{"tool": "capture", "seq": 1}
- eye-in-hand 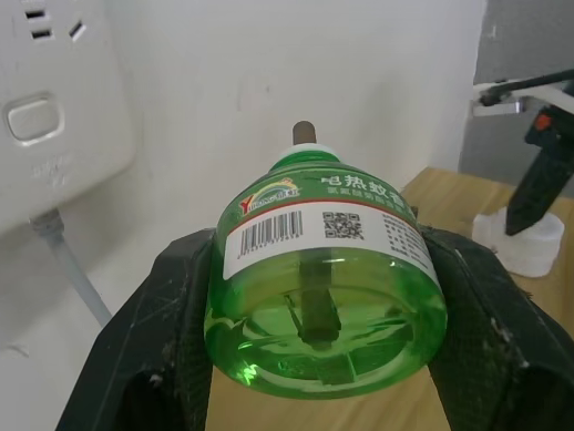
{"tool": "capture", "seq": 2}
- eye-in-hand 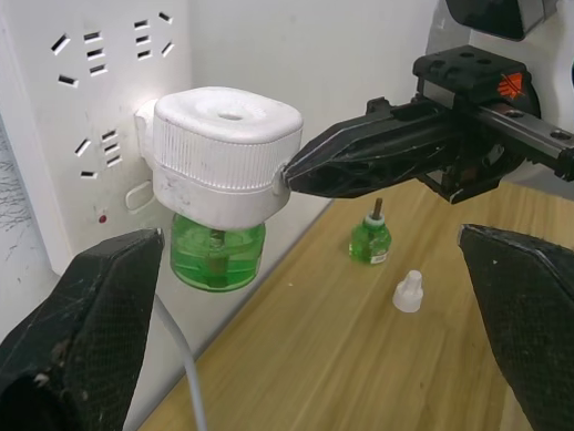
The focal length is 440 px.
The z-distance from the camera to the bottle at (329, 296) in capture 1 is 6.9 cm.
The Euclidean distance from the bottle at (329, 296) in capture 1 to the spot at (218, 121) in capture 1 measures 21.7 cm.
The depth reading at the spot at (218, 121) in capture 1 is 26.9 cm.
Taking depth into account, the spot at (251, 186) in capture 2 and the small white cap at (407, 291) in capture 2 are 31.8 cm apart.
